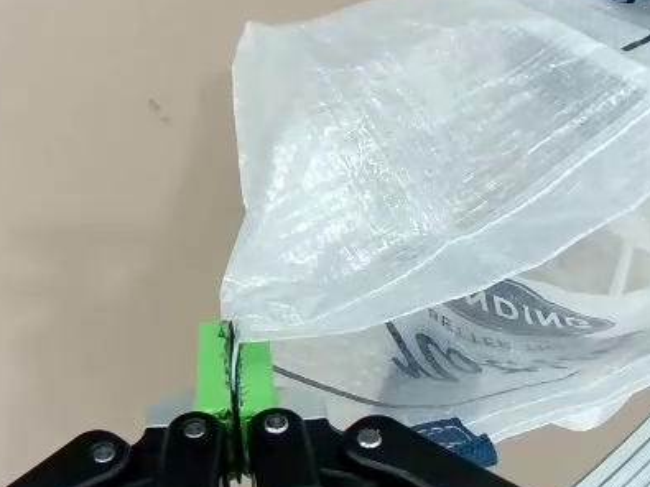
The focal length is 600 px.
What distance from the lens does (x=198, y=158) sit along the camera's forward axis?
0.378 meters

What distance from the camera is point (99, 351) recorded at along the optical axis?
1.236 feet

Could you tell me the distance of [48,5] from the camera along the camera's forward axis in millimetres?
355

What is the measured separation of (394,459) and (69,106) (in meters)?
0.344

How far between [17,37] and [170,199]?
159 millimetres

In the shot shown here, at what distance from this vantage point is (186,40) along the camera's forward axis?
14.61 inches

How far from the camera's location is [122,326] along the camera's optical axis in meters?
0.378

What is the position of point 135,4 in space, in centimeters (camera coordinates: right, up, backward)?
(-12.6, 16.1, -36.4)

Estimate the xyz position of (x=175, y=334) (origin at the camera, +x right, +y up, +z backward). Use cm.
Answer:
(-9.8, -6.1, -38.3)

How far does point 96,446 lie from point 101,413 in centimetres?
31.3

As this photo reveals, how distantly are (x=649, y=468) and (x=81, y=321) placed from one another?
25.59 inches

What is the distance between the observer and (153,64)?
36.9 cm

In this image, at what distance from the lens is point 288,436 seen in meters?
0.106

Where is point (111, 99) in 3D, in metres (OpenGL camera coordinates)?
(-0.140, 0.094, -0.367)

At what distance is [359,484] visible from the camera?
103 millimetres

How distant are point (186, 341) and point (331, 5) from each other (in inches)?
9.70

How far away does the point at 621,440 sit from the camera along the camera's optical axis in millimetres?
442

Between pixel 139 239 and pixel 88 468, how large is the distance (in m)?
0.297
